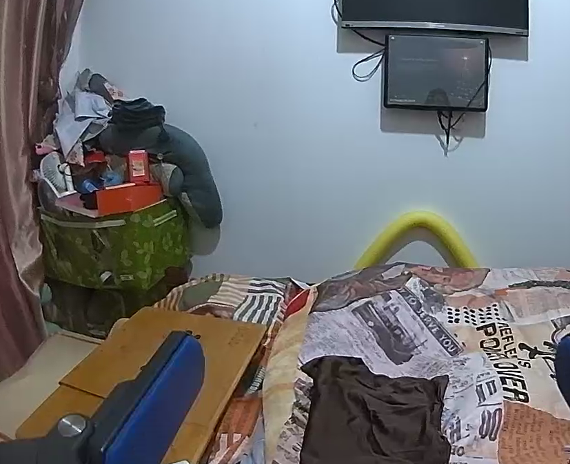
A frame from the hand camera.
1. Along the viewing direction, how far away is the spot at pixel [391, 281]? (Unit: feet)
3.1
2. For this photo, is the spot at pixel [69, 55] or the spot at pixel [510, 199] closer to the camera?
spot at pixel [510, 199]
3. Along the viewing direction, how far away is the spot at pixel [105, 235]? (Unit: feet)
5.0
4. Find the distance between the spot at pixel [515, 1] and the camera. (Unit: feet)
4.1
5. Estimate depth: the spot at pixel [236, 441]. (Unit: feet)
2.1
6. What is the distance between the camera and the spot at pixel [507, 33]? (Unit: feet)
4.3
